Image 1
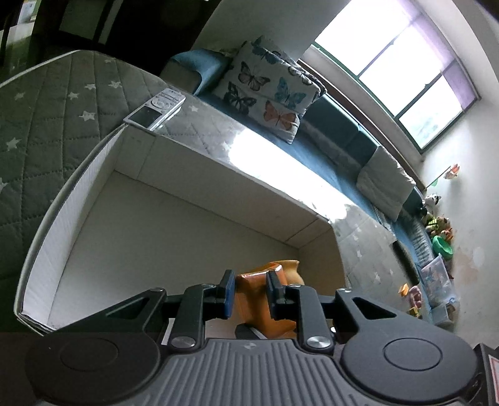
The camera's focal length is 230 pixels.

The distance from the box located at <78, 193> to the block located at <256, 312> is 5.9 in.
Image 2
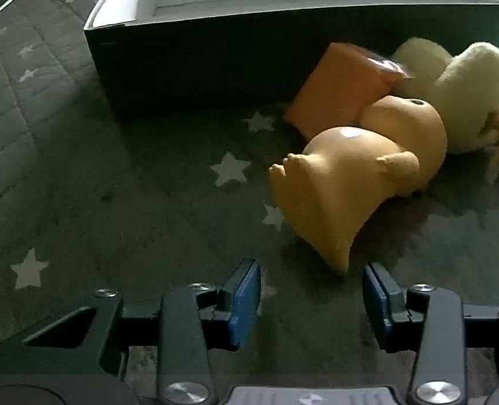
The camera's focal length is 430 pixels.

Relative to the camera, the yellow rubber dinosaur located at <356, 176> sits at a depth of 6.6 in.
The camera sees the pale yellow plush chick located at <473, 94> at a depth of 7.6 in.
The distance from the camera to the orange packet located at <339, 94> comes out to 8.7 in.
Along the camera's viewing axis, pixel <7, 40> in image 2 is 17.6 in out.
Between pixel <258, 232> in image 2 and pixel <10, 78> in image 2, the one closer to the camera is pixel <258, 232> in image 2.
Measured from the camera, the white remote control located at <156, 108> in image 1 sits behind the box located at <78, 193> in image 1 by 7.3 in.
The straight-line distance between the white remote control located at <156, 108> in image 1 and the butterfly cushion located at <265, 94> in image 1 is 47.2 in.
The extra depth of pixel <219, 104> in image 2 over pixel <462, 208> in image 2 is 2.9 in.
